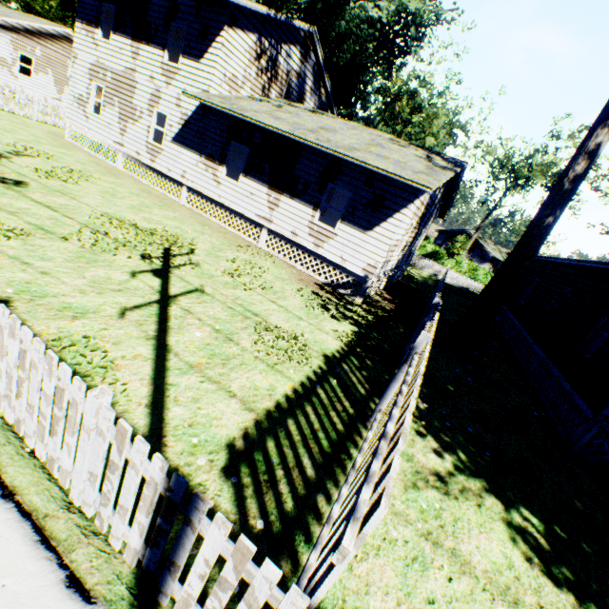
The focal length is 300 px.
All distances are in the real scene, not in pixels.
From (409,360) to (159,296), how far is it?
5.18 m

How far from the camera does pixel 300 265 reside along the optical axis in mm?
12812

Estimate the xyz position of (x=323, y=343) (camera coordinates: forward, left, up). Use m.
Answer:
(7.61, -0.46, -0.96)

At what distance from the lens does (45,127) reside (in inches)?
752

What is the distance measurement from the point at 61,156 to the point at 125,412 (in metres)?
16.1

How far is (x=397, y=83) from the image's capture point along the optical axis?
124 ft

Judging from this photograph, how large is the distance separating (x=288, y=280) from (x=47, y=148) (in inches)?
539

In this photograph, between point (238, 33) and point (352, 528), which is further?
point (238, 33)

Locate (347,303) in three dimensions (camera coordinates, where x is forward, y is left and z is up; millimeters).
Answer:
(11375, -1617, 53)

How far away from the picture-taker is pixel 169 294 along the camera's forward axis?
677 centimetres

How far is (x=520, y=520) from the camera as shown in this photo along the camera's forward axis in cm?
479

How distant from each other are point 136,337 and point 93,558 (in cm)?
325

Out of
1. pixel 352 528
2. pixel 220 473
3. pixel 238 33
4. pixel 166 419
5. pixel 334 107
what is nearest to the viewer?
pixel 352 528

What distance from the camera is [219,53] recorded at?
12.7 m

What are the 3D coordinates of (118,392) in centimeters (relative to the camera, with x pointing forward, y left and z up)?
(399, 244, -115)

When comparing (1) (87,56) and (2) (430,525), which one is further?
(1) (87,56)

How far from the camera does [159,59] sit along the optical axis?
1415 centimetres

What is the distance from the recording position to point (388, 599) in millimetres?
3072

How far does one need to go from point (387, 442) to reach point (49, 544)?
2.80 m

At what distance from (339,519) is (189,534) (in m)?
1.42

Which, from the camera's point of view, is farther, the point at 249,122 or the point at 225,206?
the point at 225,206

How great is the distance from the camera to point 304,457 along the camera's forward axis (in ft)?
13.9

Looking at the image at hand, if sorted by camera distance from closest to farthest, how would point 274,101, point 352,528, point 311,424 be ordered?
point 352,528 → point 311,424 → point 274,101
